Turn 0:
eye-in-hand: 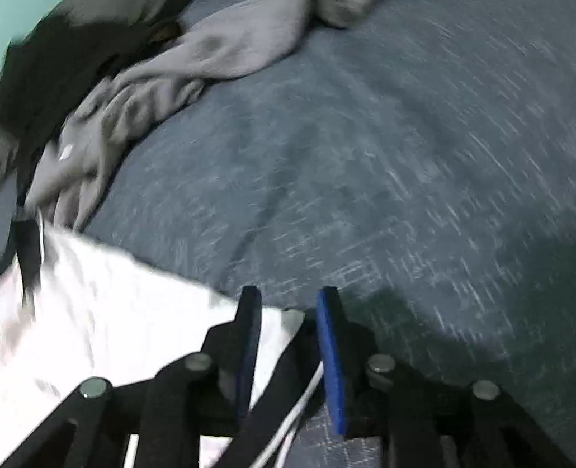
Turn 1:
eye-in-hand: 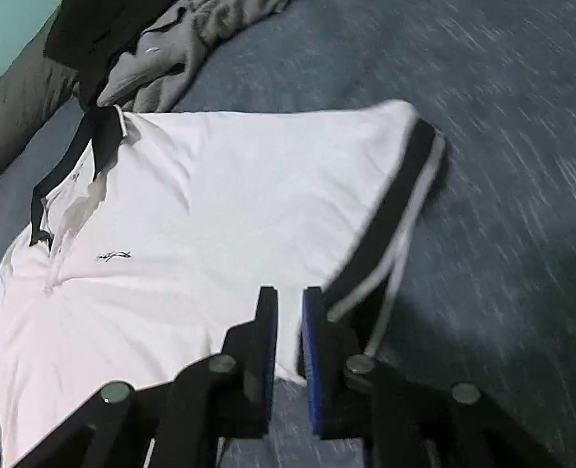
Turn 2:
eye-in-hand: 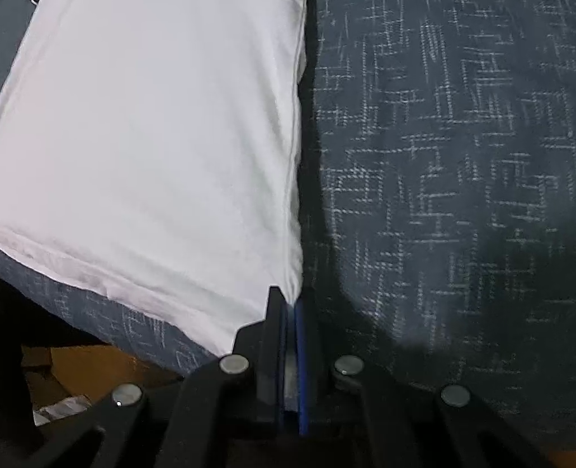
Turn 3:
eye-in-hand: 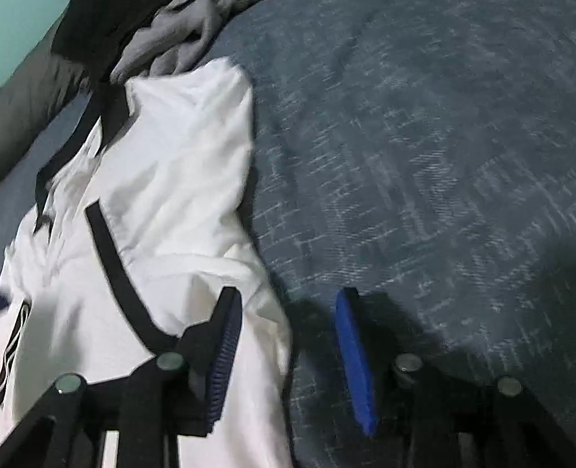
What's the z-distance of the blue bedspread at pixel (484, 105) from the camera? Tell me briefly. Close to 135 millimetres.
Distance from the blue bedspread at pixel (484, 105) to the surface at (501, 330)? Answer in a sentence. The distance is about 102 millimetres.
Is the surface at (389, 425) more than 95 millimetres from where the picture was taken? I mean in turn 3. no
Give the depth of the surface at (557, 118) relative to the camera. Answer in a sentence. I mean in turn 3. Its depth is about 109 millimetres.
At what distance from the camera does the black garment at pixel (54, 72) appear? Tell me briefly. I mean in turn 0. Roughly 459 millimetres from the viewpoint.
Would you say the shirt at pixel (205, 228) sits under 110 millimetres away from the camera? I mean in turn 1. no
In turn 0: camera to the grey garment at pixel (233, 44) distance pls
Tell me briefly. Estimated at 298 millimetres.
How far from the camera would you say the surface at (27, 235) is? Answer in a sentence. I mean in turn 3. I'd estimate 410 millimetres.
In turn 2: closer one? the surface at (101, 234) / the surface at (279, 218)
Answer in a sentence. The surface at (279, 218) is closest.
